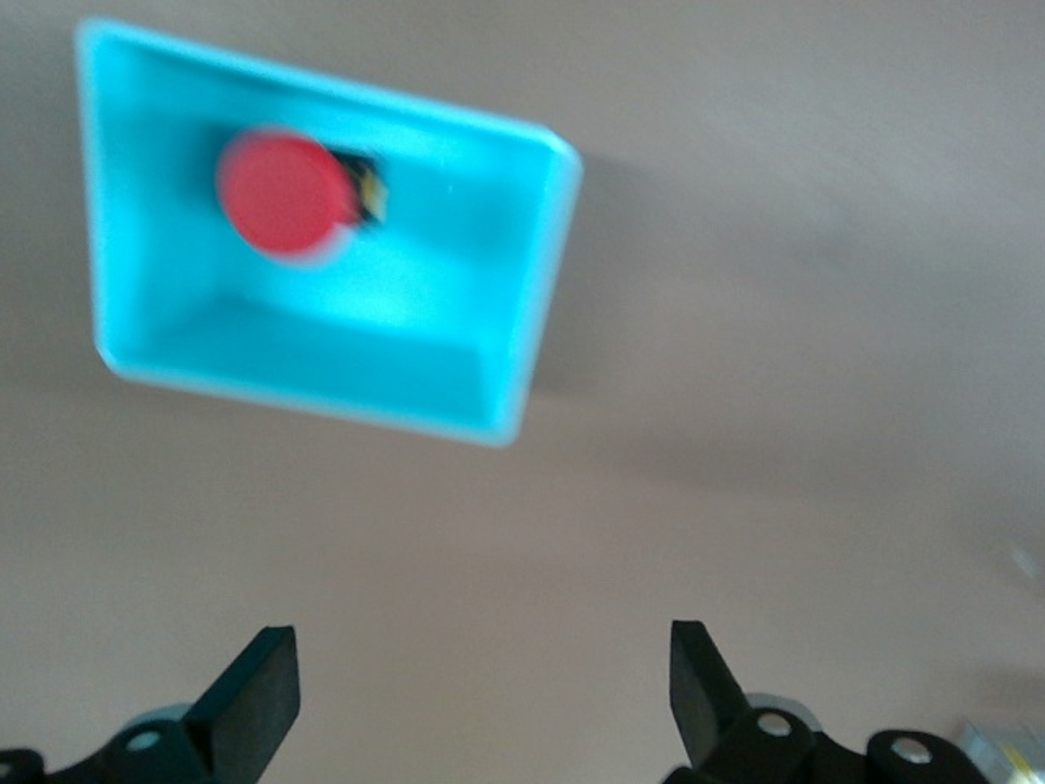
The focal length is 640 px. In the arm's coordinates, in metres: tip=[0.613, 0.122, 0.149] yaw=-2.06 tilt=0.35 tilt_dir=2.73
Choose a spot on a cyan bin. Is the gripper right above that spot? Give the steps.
Cyan bin: pixel (327, 351)
Where the gripper would land: (495, 390)
Offset right in the image ≈ -0.068 m
Offset up in the image ≈ 0.034 m
Image right, in the arm's axes = (cos(yaw), sin(yaw)) = (cos(-2.06), sin(-2.06)) = (-0.470, -0.883)
Image up, in the arm's axes = (-sin(yaw), cos(yaw)) = (0.883, -0.470)
Move = offset right × image right + offset up × image up = -0.068 × (-0.470, -0.883) + 0.034 × (0.883, -0.470) = (0.062, 0.044) m
Goal = tip + move = (0.613, 0.122) + (0.062, 0.044) = (0.675, 0.166) m
Distance to move = √(0.062² + 0.044²) = 0.076 m
Lined up (within 0.02 m)? 0.076 ≥ 0.02, so no
